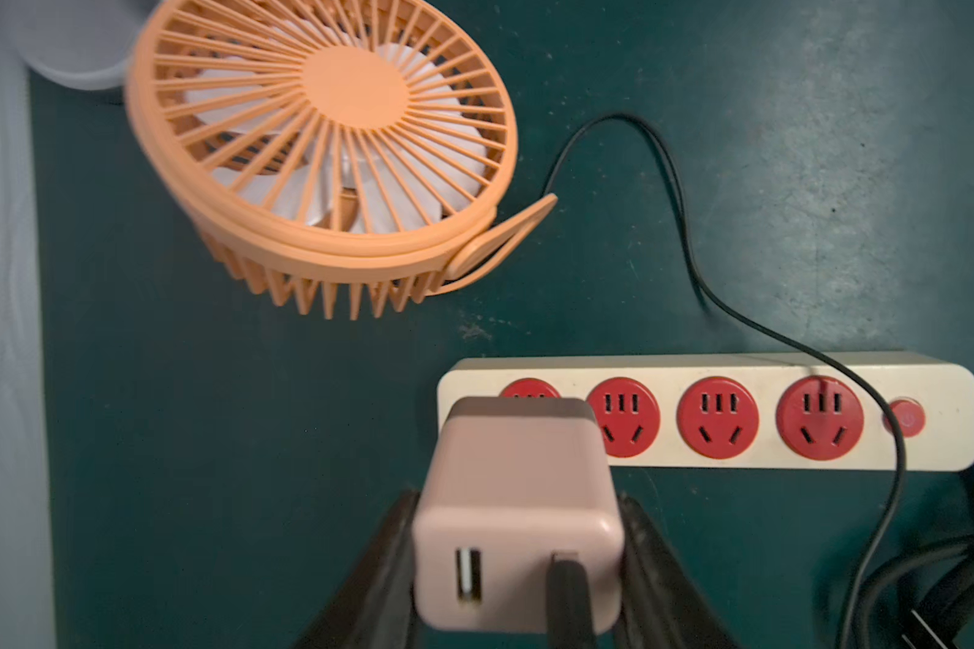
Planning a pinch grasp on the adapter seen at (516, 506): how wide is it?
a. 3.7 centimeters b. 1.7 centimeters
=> a
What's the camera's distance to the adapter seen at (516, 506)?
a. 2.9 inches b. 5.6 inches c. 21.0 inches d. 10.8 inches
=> a
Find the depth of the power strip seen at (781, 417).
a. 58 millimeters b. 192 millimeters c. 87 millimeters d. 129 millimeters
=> b
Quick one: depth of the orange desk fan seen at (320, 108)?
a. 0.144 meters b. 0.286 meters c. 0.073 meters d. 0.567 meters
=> a
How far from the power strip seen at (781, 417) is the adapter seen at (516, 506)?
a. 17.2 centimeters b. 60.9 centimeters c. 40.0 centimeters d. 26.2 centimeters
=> a
